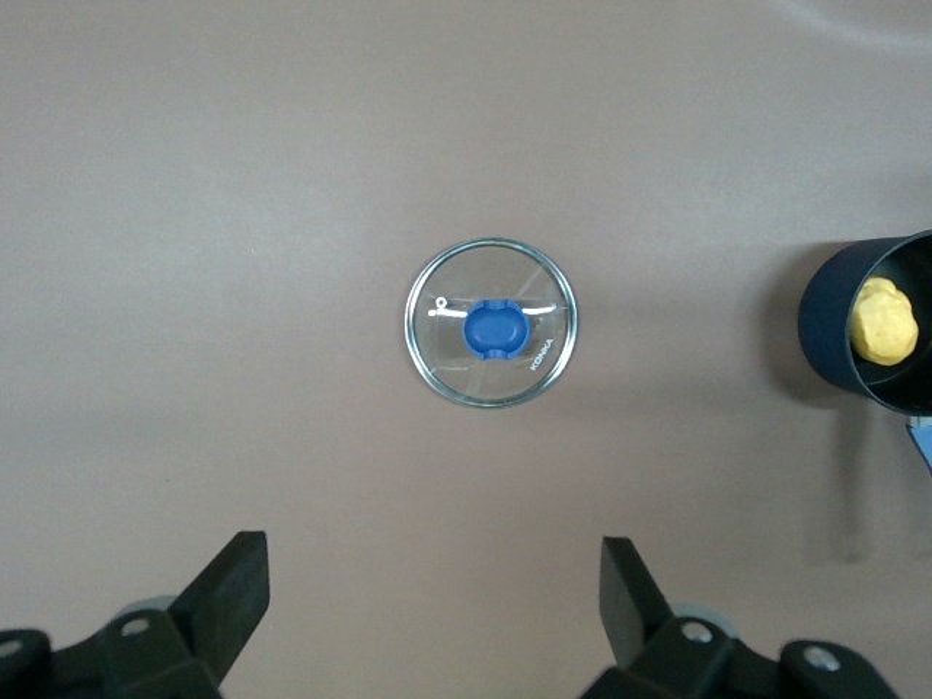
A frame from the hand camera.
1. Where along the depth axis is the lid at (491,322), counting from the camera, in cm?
51.8 cm
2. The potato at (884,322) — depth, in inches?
21.1 in
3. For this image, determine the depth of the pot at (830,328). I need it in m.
0.530 m
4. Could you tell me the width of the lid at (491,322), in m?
0.172 m
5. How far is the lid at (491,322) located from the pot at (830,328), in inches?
12.7 in
